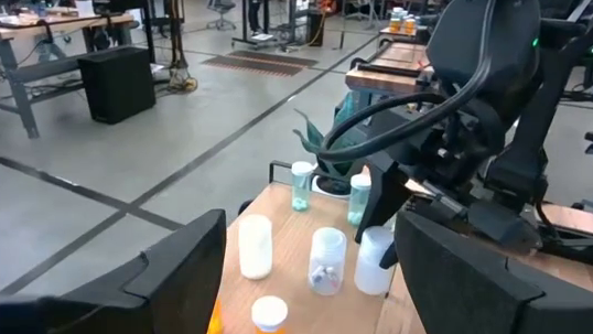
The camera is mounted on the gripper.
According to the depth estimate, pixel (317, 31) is 19.5ft from the camera.
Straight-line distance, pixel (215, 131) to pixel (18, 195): 4.9ft.
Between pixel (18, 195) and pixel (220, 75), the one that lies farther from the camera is pixel (220, 75).
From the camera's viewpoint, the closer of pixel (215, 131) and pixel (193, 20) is pixel (215, 131).
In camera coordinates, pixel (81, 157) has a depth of 8.7ft.
